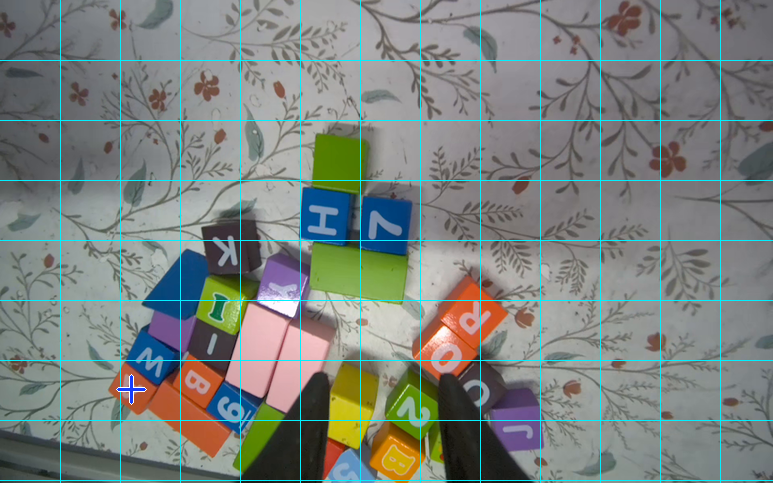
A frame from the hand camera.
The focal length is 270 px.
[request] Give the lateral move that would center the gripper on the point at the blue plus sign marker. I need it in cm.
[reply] 18.5 centimeters left
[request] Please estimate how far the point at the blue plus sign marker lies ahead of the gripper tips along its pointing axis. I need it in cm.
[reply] roughly 6.7 centimeters
